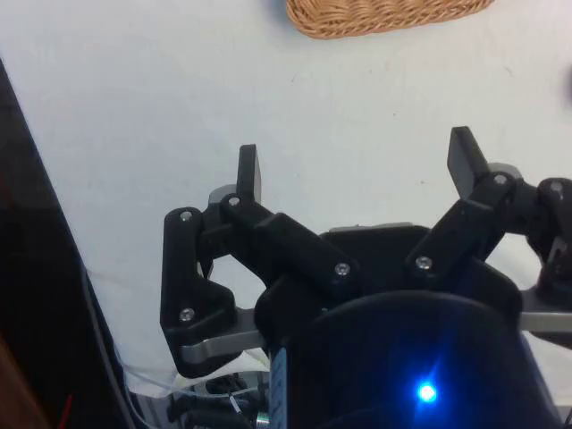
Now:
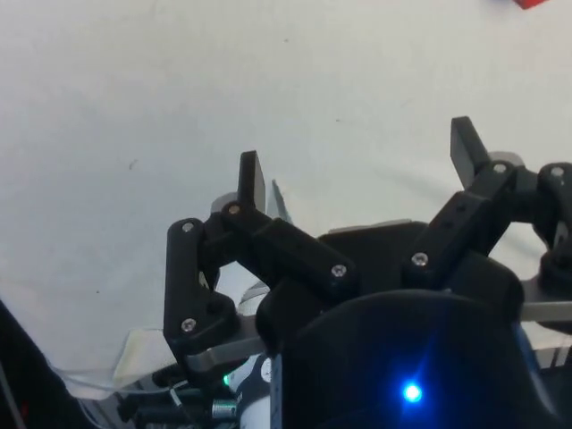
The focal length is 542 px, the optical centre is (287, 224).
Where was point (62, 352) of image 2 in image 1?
[135, 349]
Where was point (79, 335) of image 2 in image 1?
[155, 336]
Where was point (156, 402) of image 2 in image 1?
[206, 407]
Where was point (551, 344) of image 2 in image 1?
[570, 401]
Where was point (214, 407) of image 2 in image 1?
[259, 418]
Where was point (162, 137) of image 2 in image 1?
[274, 177]
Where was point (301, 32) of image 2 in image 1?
[410, 108]
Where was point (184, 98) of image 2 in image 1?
[301, 148]
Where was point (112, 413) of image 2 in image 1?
[161, 412]
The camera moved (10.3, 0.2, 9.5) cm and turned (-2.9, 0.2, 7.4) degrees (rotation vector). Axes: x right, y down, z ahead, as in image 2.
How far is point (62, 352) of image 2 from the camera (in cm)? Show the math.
Match in image 1: (135, 349)
Lens distortion: small
With the camera's turn undone = (135, 349) rotated by (2.9, -0.2, -7.4) degrees = (150, 339)
Parallax in x = 150 - 62 = 88 px
Pixels from centre = 150 - 287 = -137 px
Depth = (focal length × move right - pixels from centre × move ahead) / parallax = (542 × 10.3 - (-137) × 9.5) / 88 = (5582.6 - (-1301.5)) / 88 = 6884.1 / 88 = 78.2 cm
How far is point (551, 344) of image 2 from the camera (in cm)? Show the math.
Match in image 1: (570, 401)
Lens distortion: small
With the camera's turn undone = (570, 401) rotated by (2.9, -0.2, -7.4) degrees = (582, 334)
Parallax in x = 582 - 551 = 31 px
Pixels from centre = 582 - 287 = 295 px
Depth = (focal length × move right - pixels from centre × move ahead) / parallax = (542 × 10.3 - 295 × 9.5) / 31 = (5582.6 - 2802.5) / 31 = 2780.1 / 31 = 89.7 cm
